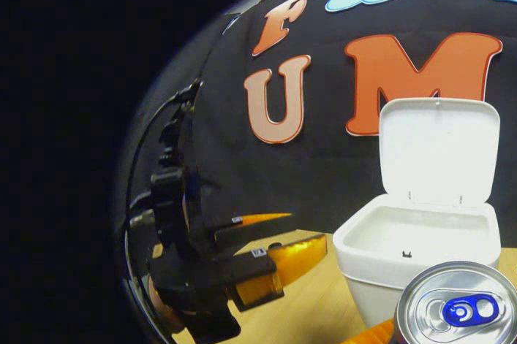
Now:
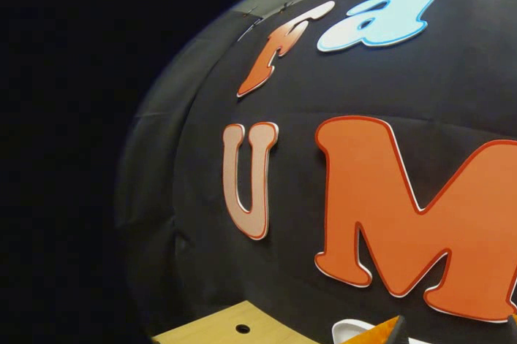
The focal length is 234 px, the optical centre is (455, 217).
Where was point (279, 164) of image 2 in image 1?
[312, 76]
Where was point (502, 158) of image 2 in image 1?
[459, 40]
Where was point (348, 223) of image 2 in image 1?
[372, 90]
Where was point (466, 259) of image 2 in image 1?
[449, 91]
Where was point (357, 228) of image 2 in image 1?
[379, 91]
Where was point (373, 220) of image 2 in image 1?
[389, 84]
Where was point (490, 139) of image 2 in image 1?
[452, 33]
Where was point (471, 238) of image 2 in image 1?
[450, 82]
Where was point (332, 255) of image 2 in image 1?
[360, 117]
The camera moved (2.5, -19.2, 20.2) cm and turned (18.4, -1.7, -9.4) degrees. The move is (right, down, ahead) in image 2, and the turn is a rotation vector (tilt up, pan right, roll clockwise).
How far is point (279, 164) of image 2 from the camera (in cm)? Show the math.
Match in image 1: (312, 76)
Lens distortion: too large to triangulate
Depth by eye ≈ 30.2 cm
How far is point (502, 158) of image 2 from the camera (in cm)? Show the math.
Match in image 1: (459, 40)
Lens distortion: too large to triangulate
Depth by eye ≈ 25.1 cm
